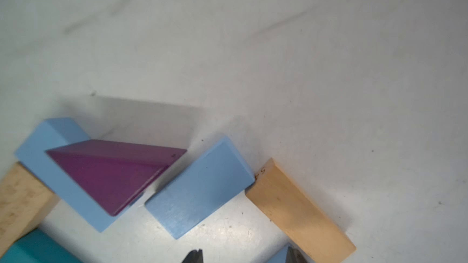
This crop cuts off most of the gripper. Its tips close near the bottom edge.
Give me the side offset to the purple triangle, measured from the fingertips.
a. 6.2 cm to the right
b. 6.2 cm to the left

b

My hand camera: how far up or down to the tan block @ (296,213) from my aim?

1.3 cm up

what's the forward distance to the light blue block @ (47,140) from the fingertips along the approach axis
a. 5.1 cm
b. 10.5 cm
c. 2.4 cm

c

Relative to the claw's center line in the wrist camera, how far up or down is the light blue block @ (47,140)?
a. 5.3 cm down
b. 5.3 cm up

b

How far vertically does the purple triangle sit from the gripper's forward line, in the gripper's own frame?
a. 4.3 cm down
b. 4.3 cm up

b

